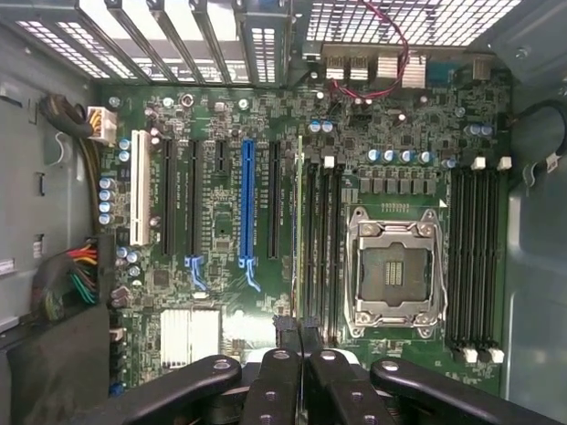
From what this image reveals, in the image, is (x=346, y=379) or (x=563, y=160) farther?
(x=563, y=160)

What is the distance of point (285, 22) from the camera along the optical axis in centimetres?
17.8

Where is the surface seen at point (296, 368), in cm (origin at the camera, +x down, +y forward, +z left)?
(4.4, 10.0, -0.4)

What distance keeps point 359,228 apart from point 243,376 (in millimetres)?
195

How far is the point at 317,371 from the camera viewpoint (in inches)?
3.89

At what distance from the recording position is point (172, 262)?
280 mm

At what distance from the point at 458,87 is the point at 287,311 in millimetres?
222

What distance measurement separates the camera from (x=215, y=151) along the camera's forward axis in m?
0.279

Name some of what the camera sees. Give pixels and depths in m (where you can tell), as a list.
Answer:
- ram (299, 230)
- motherboard (219, 266): 0.281 m
- CPU socket (393, 275): 0.281 m

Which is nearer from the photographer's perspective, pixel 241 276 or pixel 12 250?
pixel 12 250

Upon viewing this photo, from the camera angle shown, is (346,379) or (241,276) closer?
(346,379)

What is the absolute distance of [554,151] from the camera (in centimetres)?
24.1

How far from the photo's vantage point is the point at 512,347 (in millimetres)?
277

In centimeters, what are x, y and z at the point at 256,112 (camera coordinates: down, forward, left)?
(-7.8, 28.0, 2.1)

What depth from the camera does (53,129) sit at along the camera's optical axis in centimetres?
23.2

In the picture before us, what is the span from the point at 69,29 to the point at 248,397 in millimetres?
209

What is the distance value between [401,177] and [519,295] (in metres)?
0.127

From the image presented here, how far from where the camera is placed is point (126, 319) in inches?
11.02
